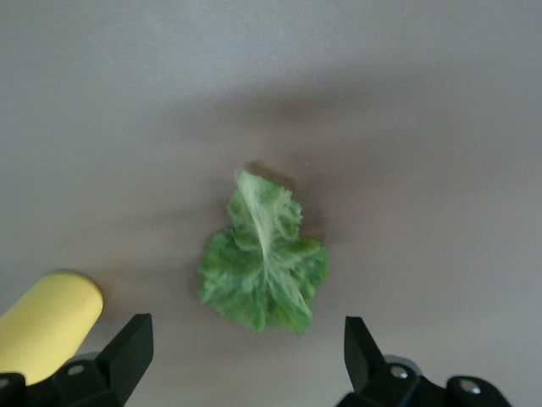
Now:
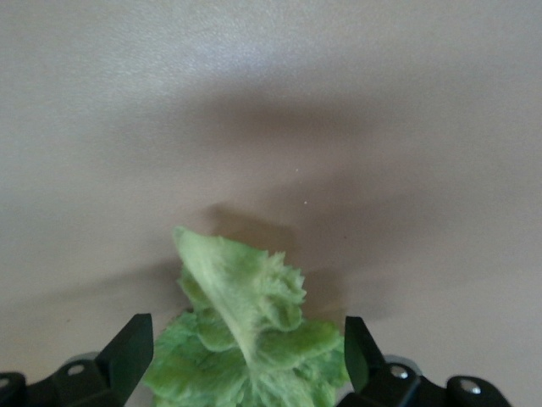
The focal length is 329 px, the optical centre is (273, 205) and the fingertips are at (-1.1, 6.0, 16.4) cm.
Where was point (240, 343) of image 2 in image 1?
[261, 244]
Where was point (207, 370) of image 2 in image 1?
[237, 264]
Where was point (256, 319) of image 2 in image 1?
[272, 229]
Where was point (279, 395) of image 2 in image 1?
[279, 283]
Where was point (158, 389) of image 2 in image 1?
[207, 272]
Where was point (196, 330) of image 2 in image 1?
[232, 239]
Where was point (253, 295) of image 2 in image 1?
[272, 214]
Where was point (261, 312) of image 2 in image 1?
[275, 226]
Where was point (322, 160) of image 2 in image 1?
[318, 139]
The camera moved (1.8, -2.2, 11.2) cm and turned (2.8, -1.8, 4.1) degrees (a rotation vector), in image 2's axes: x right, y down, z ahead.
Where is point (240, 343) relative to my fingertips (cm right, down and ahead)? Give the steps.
Same point in image 1: (261, 244)
Lens distortion: small
Corrected for the turn = (261, 244) rotated by (-2.8, 1.8, -4.1) degrees = (275, 261)
Parallax in y = 261 − 343 = -82 px
Pixels from centre = 261 − 205 = 56 px
Depth = (focal length × move down − pixels from centre × move ahead) ÷ parallax = (329 × (-2.2) − 56 × 11.2) ÷ (-82) = (-723.8 − 627.2) ÷ (-82) = -1351 ÷ (-82) = 16.5 cm
Right of the camera = (x − centre x) × depth ÷ focal length = (240 − 273) × 16.5 ÷ 329 = -1.7 cm
Down from the camera = (y − centre y) × depth ÷ focal length = (343 − 205) × 16.5 ÷ 329 = 6.9 cm
From the fingertips = (right, down, depth) − fingertips = (-1.7, 6.9, 16.5) − (-1.1, 6.0, 16.4) = (-0.6, 0.9, 0.1) cm
Between the fingers? maybe
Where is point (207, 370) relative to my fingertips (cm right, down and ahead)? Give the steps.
Same point in image 1: (237, 264)
Lens distortion: small
Corrected for the turn = (237, 264) rotated by (-2.8, 1.8, -4.1) degrees = (252, 283)
Parallax in y = 283 − 370 = -87 px
Pixels from centre = 283 − 205 = 78 px
Depth = (focal length × move down − pixels from centre × move ahead) ÷ parallax = (329 × (-2.2) − 78 × 11.2) ÷ (-87) = (-723.8 − 873.6) ÷ (-87) = -1597.4 ÷ (-87) = 18.4 cm
Right of the camera = (x − centre x) × depth ÷ focal length = (207 − 273) × 18.4 ÷ 329 = -3.7 cm
Down from the camera = (y − centre y) × depth ÷ focal length = (370 − 205) × 18.4 ÷ 329 = 9.2 cm
From the fingertips = (right, down, depth) − fingertips = (-3.7, 9.2, 18.4) − (-1.1, 6.0, 16.4) = (-2.6, 3.2, 2.0) cm
Between the fingers? no
